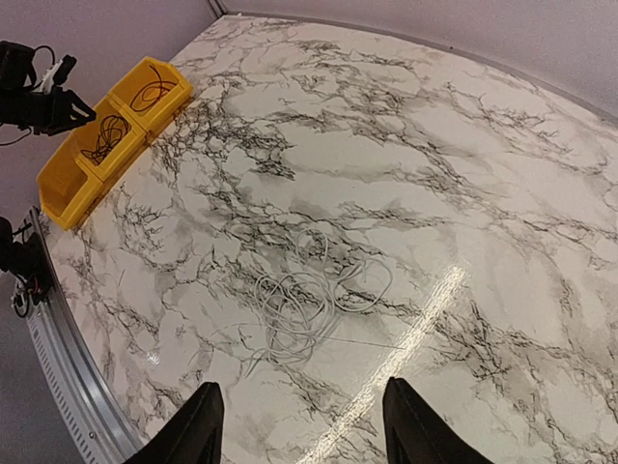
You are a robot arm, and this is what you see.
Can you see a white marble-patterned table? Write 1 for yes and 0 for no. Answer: 1
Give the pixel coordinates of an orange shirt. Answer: orange shirt not visible
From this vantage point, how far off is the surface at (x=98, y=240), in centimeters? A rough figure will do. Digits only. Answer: 50
